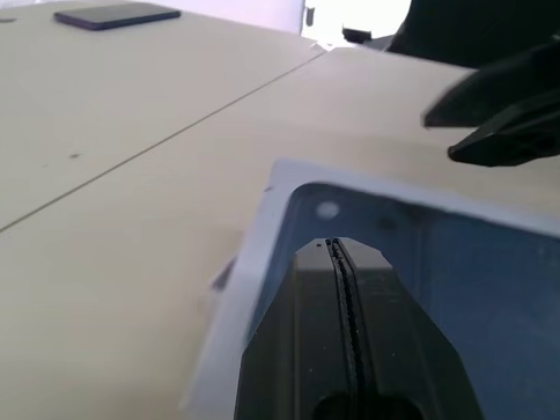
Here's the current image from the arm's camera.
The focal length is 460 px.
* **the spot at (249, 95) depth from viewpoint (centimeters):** 40
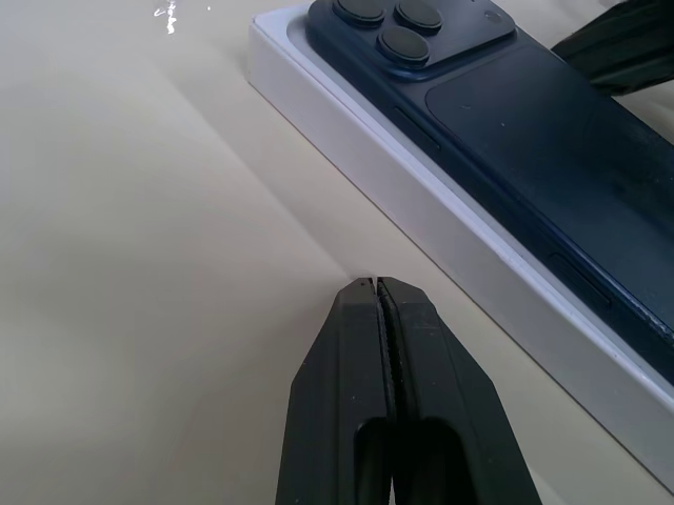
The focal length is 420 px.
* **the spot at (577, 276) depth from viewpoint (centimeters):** 9
